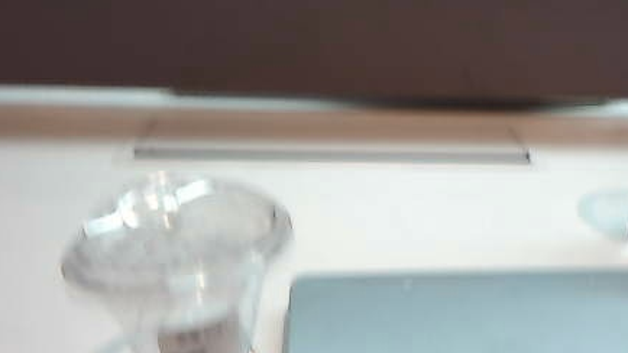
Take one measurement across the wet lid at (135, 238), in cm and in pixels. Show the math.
Physical size ~ 8.8 cm
Edge pixels: (62, 261), (267, 198)
Size in the image = sqrt((267 - 62)**2 + (261 - 198)**2) = 214 px
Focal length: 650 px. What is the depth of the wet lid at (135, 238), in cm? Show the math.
Depth = focal length * physical size / size in the image = 650 * 8.8 / 214 = 26.7 cm
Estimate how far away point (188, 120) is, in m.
0.68
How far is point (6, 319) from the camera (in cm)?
37.9
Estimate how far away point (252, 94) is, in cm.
72.5
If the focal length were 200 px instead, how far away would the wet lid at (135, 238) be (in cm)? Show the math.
Depth = focal length * physical size / size in the image = 200 * 8.8 / 214 = 8.2 cm
